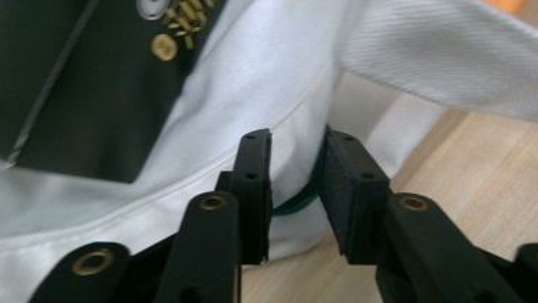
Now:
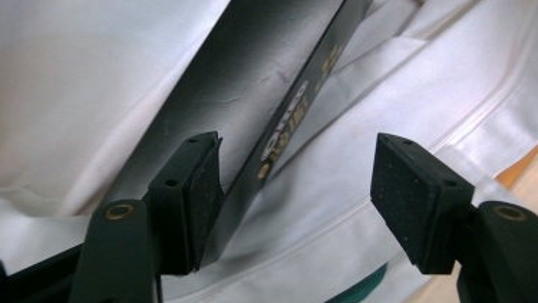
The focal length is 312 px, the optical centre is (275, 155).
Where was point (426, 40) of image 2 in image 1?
out of view
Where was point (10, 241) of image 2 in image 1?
out of view
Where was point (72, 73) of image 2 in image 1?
out of view
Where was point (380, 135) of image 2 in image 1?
on the gripper
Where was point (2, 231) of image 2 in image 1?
out of view
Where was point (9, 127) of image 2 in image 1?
out of view
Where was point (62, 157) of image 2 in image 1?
out of view
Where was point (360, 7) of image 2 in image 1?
out of view
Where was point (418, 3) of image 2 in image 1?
out of view
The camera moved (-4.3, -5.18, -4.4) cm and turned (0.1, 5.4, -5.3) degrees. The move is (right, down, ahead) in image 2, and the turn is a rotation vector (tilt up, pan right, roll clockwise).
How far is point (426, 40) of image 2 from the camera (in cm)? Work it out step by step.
Same point in image 1: out of view, so can't triangulate
Depth ≈ 16.4 cm
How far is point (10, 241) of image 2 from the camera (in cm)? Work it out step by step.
Same point in image 1: out of view, so can't triangulate
Depth ≈ 12.3 cm
